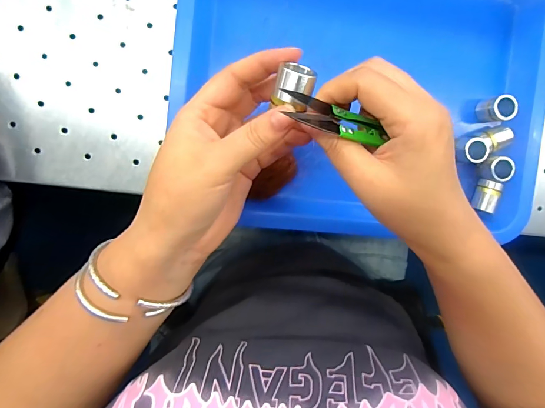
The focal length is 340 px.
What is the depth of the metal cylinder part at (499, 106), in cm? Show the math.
Opposite edges: (474, 112), (518, 105)
Actual span ≈ 4.2 cm
Apparent span = √((518 - 474)² + (112 - 105)²) = 45 px
Depth = focal length · actual span / apparent span = 340 · 4.2 / 45 = 31.7 cm
